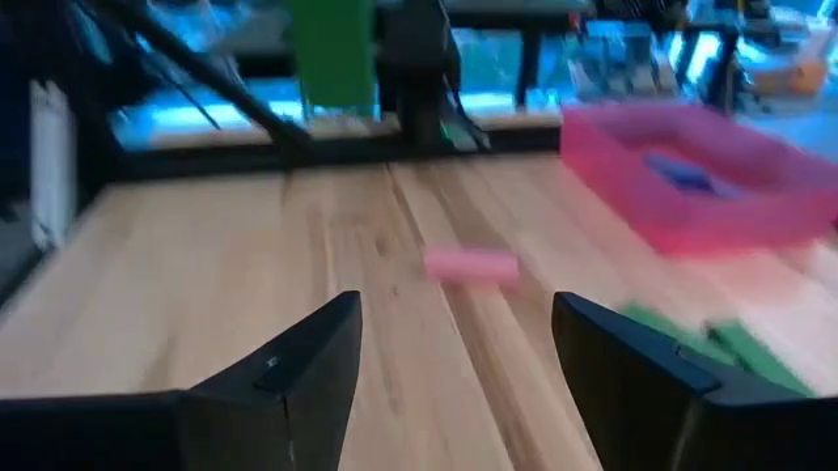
What's the distance from the claw tips to the green block @ x=728, y=332 (centimeters)? Answer in JSON.
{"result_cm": 26.4}
What is the separation between the fingertips and the pink block @ x=475, y=266 (centimeters)? Answer in JSON.
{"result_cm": 23.1}
